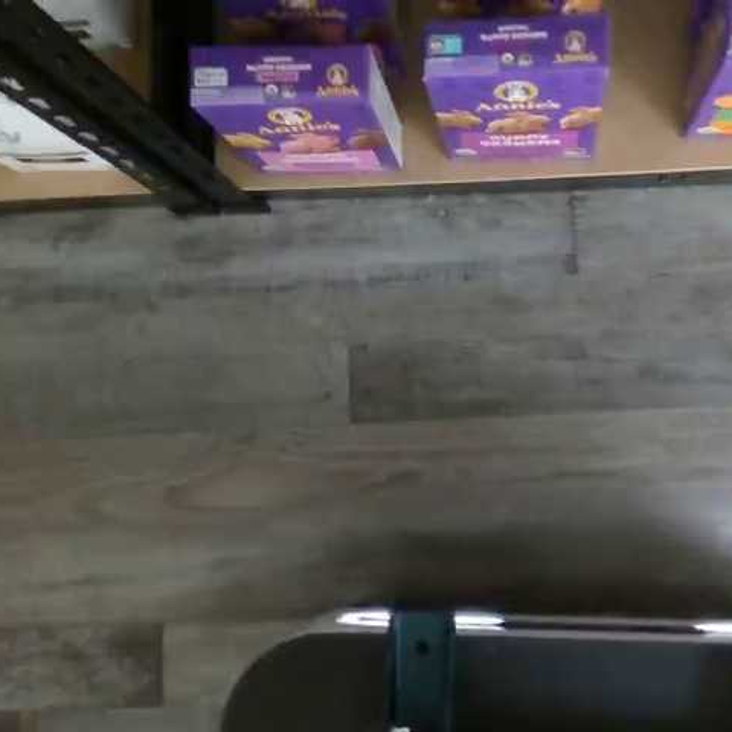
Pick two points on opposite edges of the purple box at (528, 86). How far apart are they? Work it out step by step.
Physical size ~ 13.8 cm
Edges: (427, 86), (606, 86)
Size in the image = 606 - 427 = 179 px
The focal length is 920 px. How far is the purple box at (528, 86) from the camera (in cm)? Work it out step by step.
Distance = focal length * physical size / size in the image = 920 * 13.8 / 179 = 70.9 cm
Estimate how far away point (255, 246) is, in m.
0.98
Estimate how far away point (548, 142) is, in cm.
83.3
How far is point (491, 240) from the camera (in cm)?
95.5
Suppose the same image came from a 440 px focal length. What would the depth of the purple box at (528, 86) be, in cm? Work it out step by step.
Distance = focal length * physical size / size in the image = 440 * 13.8 / 179 = 33.9 cm
